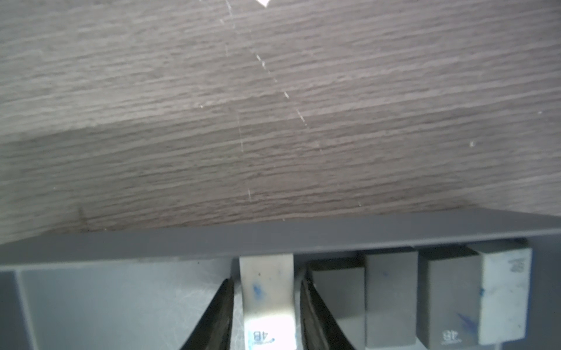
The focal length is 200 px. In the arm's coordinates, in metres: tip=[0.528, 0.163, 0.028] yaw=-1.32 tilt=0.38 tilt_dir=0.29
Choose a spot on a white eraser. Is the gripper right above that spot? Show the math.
White eraser: pixel (267, 290)
Spot straight below the gripper: (272, 288)
Error right in the image ≈ -0.001 m
Error up in the image ≈ 0.008 m
Image right, in the arm's axes = (cos(yaw), sin(yaw)) = (cos(-1.32), sin(-1.32)) = (0.248, -0.969)
Image up, in the arm's axes = (-sin(yaw), cos(yaw)) = (0.969, 0.248)
Move = error right · image right + error up · image up = -0.001 · (0.248, -0.969) + 0.008 · (0.969, 0.248) = (0.008, 0.003) m
Goal = tip + move = (0.528, 0.163) + (0.008, 0.003) = (0.536, 0.166) m
Distance to move = √(0.008² + 0.003²) = 0.009 m
Lined up (within 0.02 m)? 0.009 < 0.02, so yes
